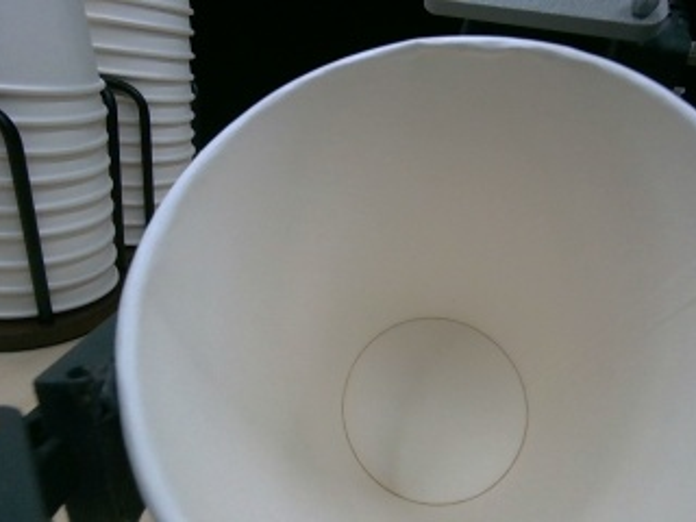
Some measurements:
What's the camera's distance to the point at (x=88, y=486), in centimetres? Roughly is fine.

7 centimetres

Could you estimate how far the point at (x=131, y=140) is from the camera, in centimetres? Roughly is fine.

32 centimetres

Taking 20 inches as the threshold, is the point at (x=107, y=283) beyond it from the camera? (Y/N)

N

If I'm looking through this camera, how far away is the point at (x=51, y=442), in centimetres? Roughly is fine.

6 centimetres

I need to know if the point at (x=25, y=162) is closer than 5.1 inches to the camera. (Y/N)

N

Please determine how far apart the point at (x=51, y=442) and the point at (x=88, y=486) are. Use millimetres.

9 millimetres

